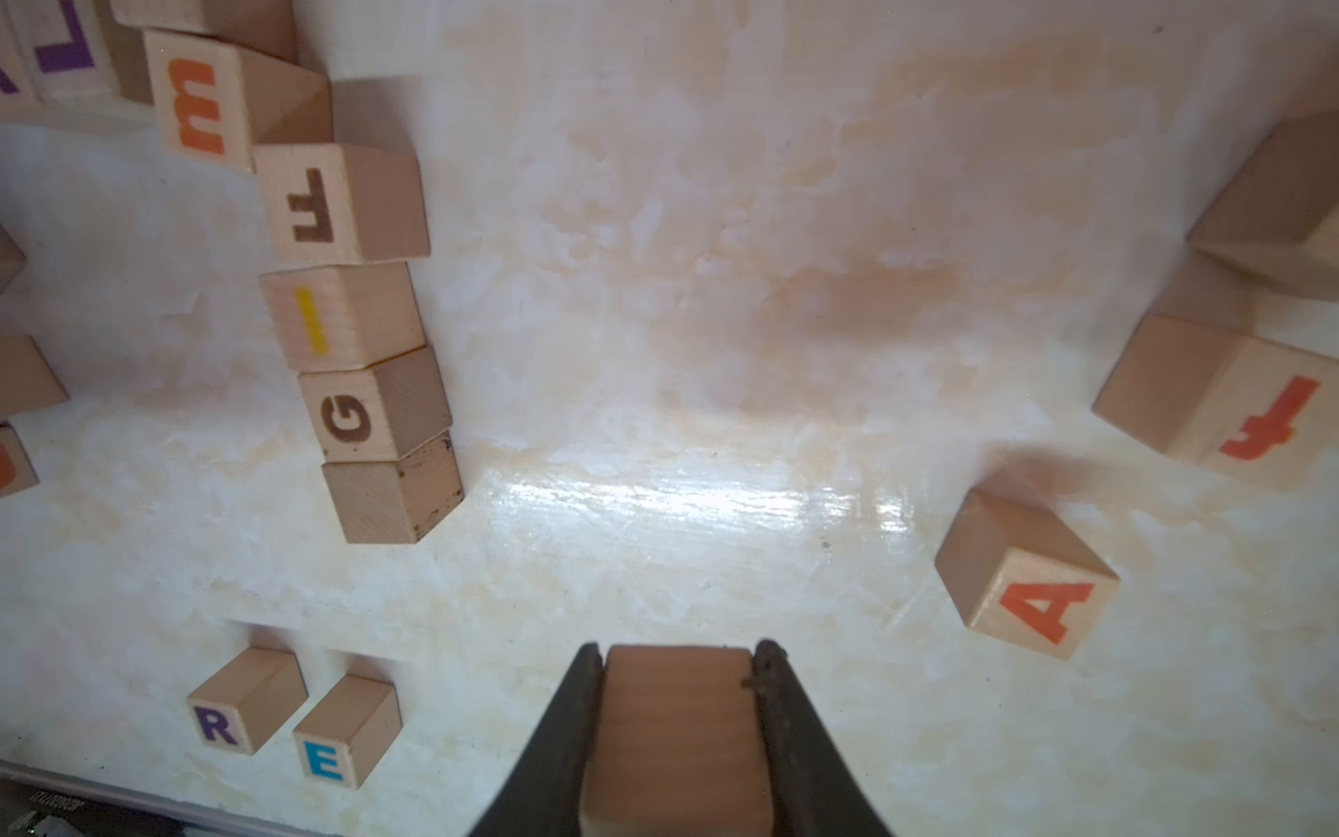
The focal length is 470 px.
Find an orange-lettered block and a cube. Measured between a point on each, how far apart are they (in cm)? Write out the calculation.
Orange-lettered block: pixel (1029, 585), depth ~ 12.9 cm
Cube: pixel (341, 193), depth ~ 13.1 cm
Difference across the image ~ 21.6 cm
Depth difference = 13.1 - 12.9 = 0.2 cm
Straight-line distance = sqrt(difference across the image**2 + depth difference**2) = sqrt(21.6**2 + 0.2**2) = 21.6 cm
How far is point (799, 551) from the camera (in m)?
0.172
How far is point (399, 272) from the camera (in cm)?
16.1
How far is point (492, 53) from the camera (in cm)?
14.1
